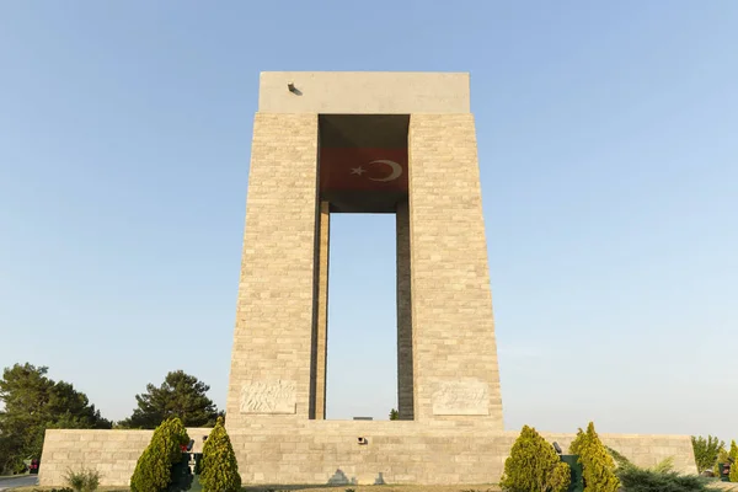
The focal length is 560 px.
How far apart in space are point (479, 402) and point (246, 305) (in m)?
8.24

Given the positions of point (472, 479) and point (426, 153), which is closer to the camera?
point (472, 479)

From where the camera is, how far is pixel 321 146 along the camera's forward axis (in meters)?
24.2

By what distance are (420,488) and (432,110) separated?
14.0m

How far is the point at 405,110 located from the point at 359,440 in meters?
12.4

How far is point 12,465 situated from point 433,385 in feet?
103

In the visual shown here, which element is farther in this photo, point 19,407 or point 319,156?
point 19,407

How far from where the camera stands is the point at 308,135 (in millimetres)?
21578

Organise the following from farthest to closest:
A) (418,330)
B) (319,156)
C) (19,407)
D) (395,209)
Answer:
(19,407)
(395,209)
(319,156)
(418,330)

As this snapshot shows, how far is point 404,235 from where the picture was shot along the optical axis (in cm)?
2756

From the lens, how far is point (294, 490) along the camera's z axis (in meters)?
13.7

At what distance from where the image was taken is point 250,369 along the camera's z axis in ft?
59.3

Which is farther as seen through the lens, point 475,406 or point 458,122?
point 458,122

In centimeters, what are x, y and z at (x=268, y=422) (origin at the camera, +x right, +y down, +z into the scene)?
(-311, 548, 1745)

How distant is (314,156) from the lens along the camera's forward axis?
837 inches

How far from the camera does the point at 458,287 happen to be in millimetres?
19328

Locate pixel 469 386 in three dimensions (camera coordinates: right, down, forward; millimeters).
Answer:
(3215, 4516, 18031)

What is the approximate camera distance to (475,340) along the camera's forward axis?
18.6 m

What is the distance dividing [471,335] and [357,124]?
9.50m

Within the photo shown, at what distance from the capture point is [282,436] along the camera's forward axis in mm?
16078

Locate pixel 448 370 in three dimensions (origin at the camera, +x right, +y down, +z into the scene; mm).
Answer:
(2573, 4049, 18234)

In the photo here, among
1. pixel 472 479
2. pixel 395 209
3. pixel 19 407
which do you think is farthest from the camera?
pixel 19 407

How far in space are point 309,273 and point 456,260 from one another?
17.0ft
